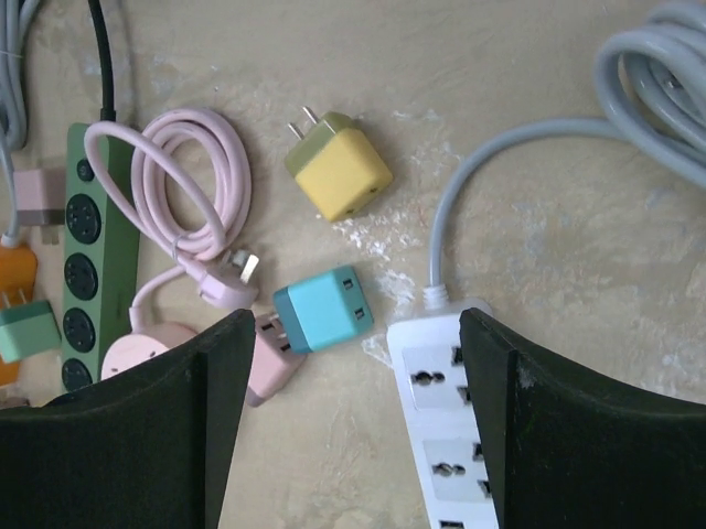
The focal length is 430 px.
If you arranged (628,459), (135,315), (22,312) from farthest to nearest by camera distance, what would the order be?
(22,312) > (135,315) > (628,459)

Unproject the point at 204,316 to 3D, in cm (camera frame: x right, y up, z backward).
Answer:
(-11.4, -3.4, -31.6)

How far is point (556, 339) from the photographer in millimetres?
215

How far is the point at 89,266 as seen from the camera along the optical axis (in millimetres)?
314

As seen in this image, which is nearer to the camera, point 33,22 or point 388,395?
point 388,395

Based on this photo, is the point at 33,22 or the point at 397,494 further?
the point at 33,22

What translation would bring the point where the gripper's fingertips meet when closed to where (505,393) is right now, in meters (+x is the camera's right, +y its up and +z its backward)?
(0.036, -0.013, 0.048)

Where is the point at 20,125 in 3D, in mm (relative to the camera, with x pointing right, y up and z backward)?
(-284, 121, -357)

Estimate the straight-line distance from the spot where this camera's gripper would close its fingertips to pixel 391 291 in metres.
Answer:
0.10

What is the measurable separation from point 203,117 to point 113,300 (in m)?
0.16

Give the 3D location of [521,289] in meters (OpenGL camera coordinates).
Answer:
(0.081, -0.010, -0.219)

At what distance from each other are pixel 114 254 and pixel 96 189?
48 mm

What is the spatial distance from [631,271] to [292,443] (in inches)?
9.22

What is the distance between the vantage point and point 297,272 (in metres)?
0.28

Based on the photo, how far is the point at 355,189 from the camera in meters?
0.22

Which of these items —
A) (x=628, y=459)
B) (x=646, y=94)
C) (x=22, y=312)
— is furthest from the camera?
(x=22, y=312)

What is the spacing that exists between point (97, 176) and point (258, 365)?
16.2cm

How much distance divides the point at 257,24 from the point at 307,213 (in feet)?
0.38

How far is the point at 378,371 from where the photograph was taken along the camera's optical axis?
0.859 feet

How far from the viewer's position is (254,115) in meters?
0.27

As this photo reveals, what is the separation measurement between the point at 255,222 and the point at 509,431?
219 mm

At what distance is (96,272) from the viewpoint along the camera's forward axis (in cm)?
31.6

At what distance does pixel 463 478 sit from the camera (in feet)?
0.71

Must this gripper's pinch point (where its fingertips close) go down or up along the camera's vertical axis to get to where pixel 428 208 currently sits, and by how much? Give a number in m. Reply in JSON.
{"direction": "up", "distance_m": 0.049}

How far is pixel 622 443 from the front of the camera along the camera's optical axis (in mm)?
57

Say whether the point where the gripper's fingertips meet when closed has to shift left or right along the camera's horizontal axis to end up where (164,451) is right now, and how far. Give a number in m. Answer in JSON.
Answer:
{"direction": "left", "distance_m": 0.036}

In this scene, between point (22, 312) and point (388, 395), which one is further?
point (22, 312)
